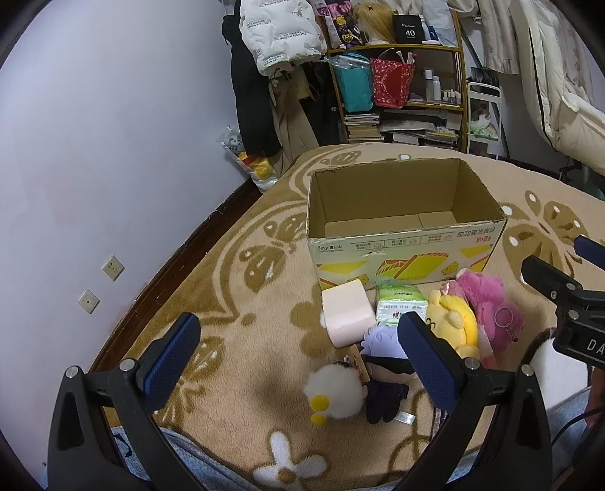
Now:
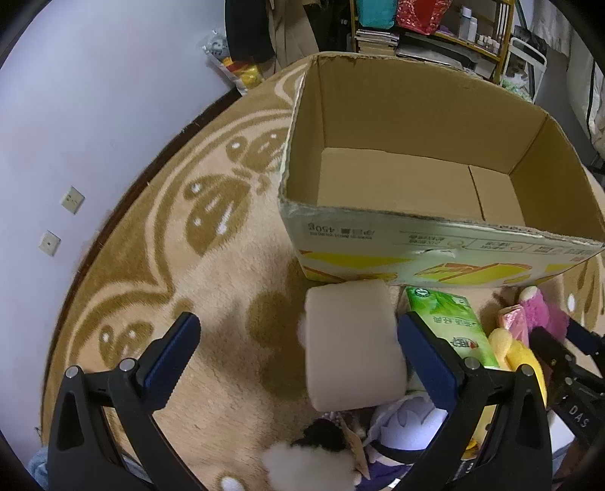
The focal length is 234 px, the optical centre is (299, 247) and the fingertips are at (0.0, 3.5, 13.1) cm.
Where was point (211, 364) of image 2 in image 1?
[269, 344]
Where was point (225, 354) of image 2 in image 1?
[278, 338]
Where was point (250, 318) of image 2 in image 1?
[292, 316]
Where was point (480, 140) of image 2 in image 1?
[419, 195]
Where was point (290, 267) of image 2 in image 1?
[313, 288]
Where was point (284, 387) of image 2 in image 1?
[314, 351]
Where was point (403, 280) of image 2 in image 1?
[373, 281]
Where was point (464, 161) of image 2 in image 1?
[415, 212]
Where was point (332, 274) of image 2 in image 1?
[333, 282]
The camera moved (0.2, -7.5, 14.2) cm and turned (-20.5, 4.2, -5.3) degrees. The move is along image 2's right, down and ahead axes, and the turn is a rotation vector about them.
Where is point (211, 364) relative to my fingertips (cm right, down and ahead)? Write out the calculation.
Match in image 1: (269, 344)
Lens distortion: noticeable, but triangulation still works here
Without the rotation = (269, 344) rotated by (20.5, -4.2, 5.3) degrees = (250, 252)
Disparity in y = 252 − 364 = -112 px
Pixels from centre = 252 − 247 = 5 px
Depth = (focal length × move down − pixels from centre × move ahead) / disparity = (234 × (-7.5) − 5 × 14.2) / (-112) = (-1755 − 71) / (-112) = -1826 / (-112) = 16.3 cm
Right of the camera ≈ -7.1 cm
Down from the camera ≈ 9.5 cm
Offset = (right, down, depth) − fingertips = (-7.1, 9.5, 16.3) − (0.0, 3.5, 13.1) = (-7.1, 6.0, 3.2) cm
If I closed now, would that point be between the fingertips? no
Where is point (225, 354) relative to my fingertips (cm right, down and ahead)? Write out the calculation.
Match in image 1: (278, 338)
Lens distortion: noticeable, but triangulation still works here
Without the rotation = (278, 338) rotated by (20.5, -4.2, 5.3) degrees = (258, 248)
Disparity in y = 248 − 354 = -106 px
Pixels from centre = 248 − 247 = 1 px
Depth = (focal length × move down − pixels from centre × move ahead) / disparity = (234 × (-7.5) − 1 × 14.2) / (-106) = (-1755 − 14.2) / (-106) = -1769.2 / (-106) = 16.7 cm
Right of the camera ≈ -5.9 cm
Down from the camera ≈ 8.7 cm
Offset = (right, down, depth) − fingertips = (-5.9, 8.7, 16.7) − (0.0, 3.5, 13.1) = (-5.9, 5.2, 3.6) cm
If I closed now, would that point be between the fingertips? no
